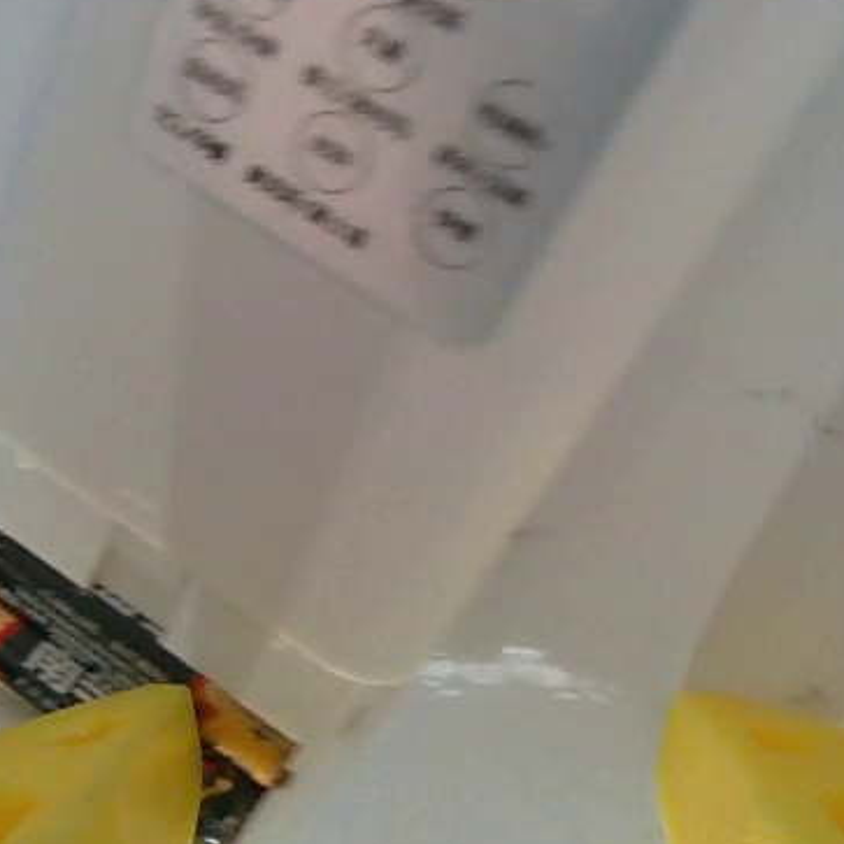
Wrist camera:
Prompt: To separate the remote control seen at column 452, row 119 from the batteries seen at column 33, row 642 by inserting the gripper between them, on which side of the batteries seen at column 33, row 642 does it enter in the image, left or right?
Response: Right.

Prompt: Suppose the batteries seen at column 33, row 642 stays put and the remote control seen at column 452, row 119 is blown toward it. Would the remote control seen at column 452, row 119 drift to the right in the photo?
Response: No.

